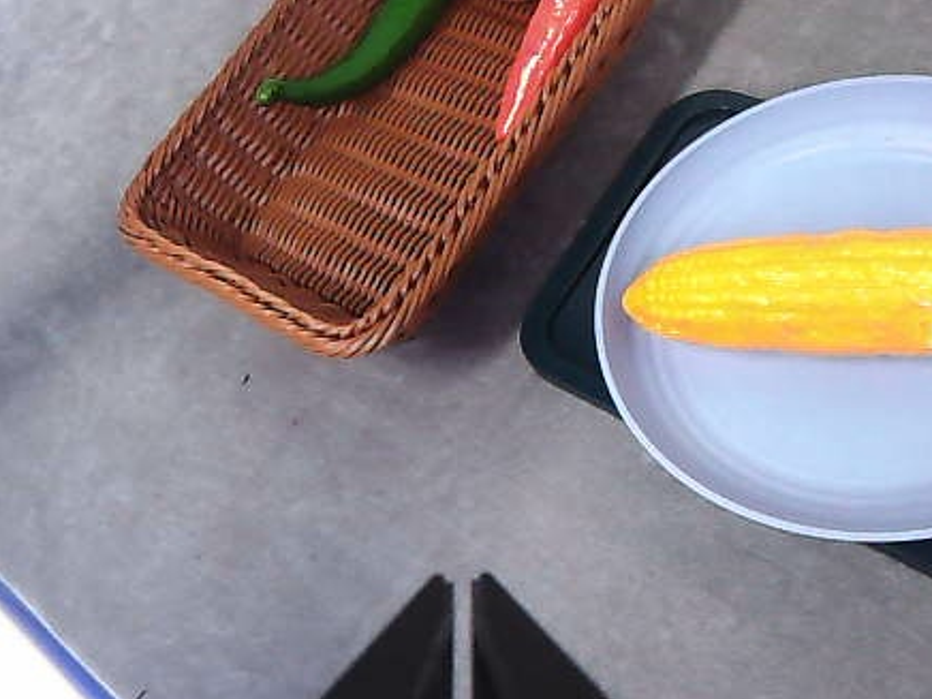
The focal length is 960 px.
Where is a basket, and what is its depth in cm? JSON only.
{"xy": [328, 219], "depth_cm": 50.8}
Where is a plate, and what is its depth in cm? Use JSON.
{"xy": [828, 447], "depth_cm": 36.2}
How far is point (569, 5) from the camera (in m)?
0.443
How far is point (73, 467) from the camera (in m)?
0.505
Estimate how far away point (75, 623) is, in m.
0.459
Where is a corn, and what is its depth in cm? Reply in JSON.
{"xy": [913, 289], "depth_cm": 32.8}
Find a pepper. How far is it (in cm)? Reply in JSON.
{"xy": [409, 11], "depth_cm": 51.7}
